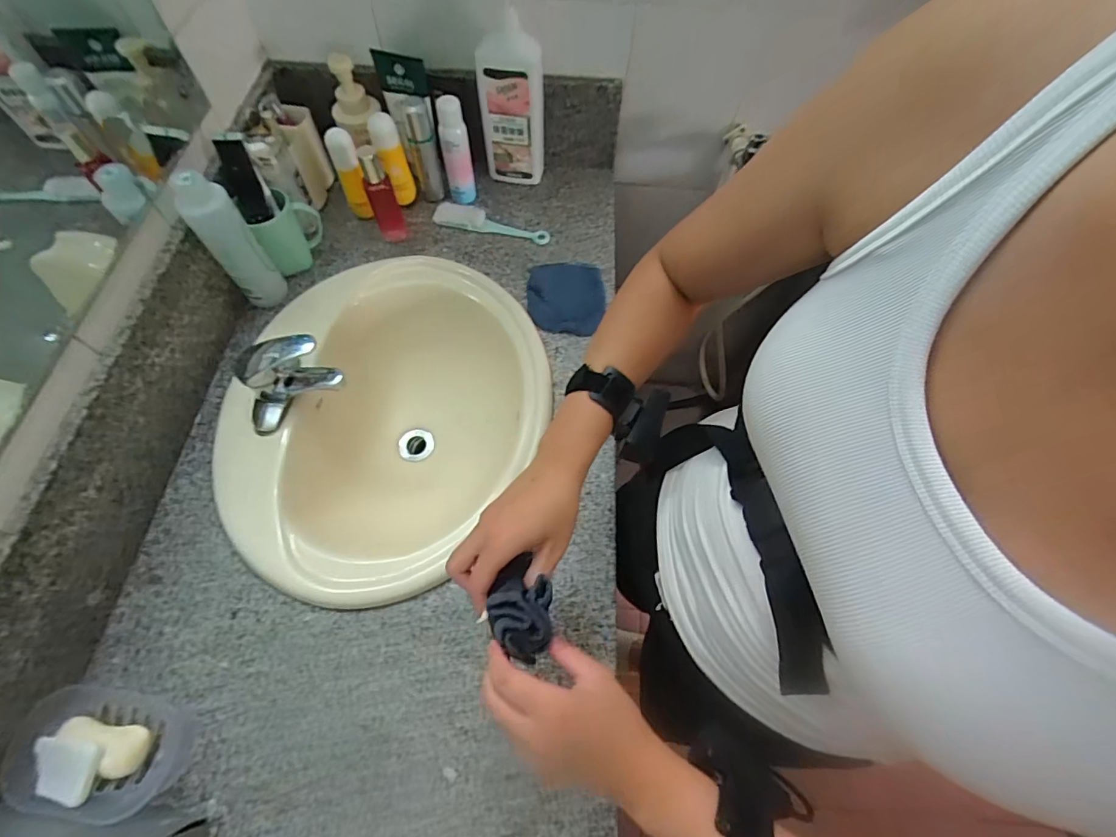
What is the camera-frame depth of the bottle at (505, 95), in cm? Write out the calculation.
Edges: (509, 5), (522, 185)
True span across the line of sight: about 31.2 cm
Apparent span = sqrt((522 - 509)^2 + (185 - 5)^2) = 180 px
Focal length: about 480 px
Depth = focal length * true span / apparent span = 480 * 31.2 / 180 = 83.2 cm
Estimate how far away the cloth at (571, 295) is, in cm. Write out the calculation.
Edges: (526, 299), (606, 299)
True span across the line of sight: about 13.3 cm
Apparent span = 606 - 526 = 80 px
Depth = focal length * true span / apparent span = 480 * 13.3 / 80 = 79.8 cm
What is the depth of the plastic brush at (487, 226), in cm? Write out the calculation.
Edges: (435, 211), (550, 233)
True span across the line of sight: about 21.0 cm
Apparent span = sqrt((550 - 435)^2 + (233 - 211)^2) = 117 px
Depth = focal length * true span / apparent span = 480 * 21.0 / 117 = 86.2 cm
